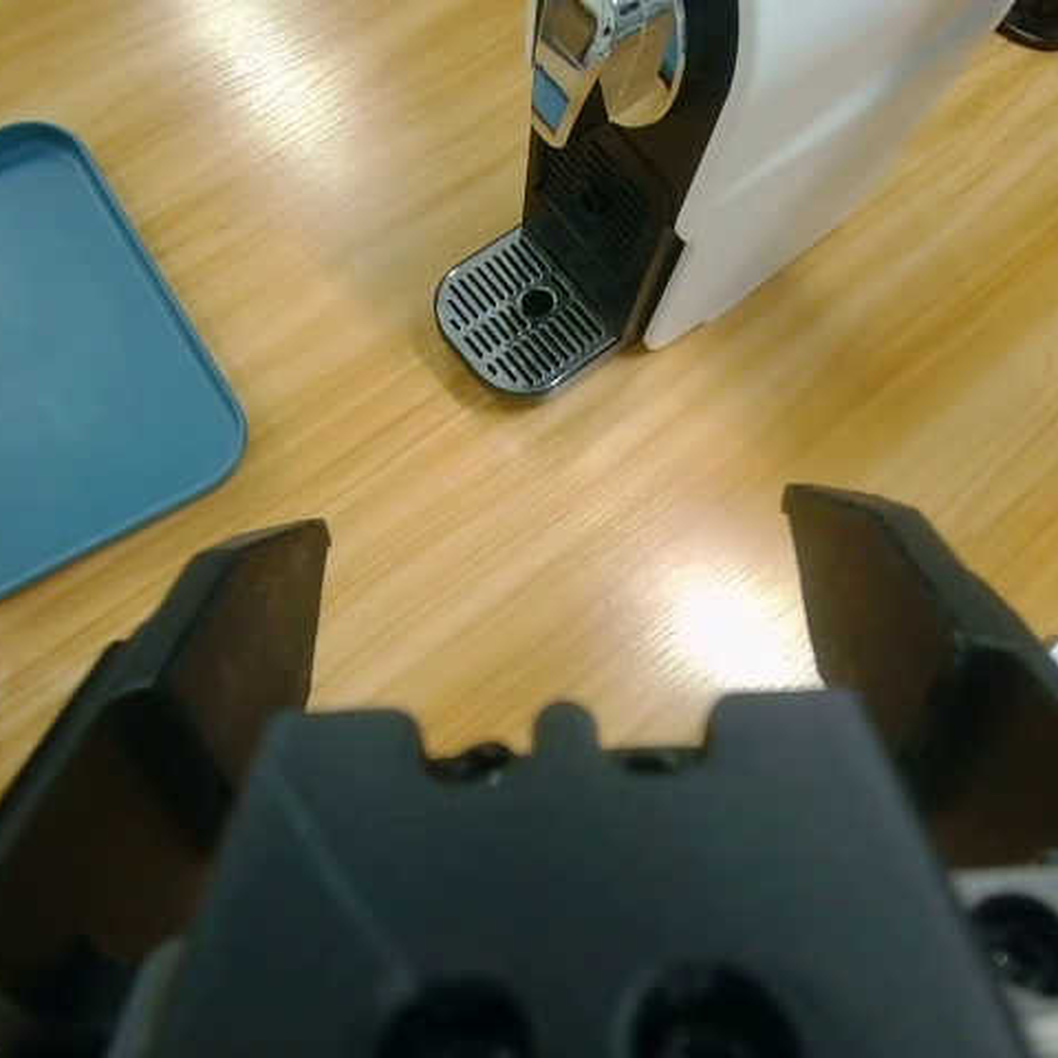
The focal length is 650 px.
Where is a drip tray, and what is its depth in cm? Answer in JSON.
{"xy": [514, 314], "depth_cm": 34.8}
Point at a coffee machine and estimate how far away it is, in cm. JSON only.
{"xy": [710, 133], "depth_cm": 22.0}
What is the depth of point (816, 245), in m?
0.407
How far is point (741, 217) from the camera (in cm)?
28.3
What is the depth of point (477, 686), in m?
0.329
